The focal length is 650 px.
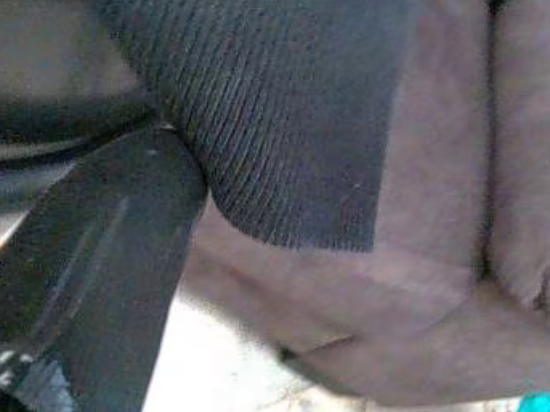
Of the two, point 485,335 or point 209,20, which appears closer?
point 209,20

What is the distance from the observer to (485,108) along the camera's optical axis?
75.9 cm

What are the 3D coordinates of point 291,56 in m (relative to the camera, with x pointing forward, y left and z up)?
(0.100, -0.003, 0.023)

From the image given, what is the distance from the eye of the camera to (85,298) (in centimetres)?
6.4

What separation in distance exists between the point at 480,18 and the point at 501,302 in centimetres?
40.7

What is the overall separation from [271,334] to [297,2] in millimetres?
809

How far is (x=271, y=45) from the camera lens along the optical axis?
0.10m

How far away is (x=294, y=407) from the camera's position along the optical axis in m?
0.96

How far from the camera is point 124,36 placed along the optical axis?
0.09 meters

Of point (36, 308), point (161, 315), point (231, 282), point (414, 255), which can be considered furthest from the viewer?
point (231, 282)

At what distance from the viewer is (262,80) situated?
9.6 cm

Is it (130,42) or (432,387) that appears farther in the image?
(432,387)

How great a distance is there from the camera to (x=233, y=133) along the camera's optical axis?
0.314 feet

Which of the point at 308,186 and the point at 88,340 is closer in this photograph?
the point at 88,340

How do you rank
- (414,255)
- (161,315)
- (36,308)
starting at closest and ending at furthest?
1. (36,308)
2. (161,315)
3. (414,255)

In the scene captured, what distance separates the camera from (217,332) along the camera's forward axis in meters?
0.93

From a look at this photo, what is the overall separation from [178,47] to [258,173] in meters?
0.02

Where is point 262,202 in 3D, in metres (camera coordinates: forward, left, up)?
(0.111, 0.002, 0.001)

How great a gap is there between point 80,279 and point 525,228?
2.069ft

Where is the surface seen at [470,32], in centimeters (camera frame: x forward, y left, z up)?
(81.4, -25.5, 22.5)

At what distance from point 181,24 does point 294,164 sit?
0.03m

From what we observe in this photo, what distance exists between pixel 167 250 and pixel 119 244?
0.01 metres

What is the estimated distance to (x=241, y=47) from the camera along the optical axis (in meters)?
0.09
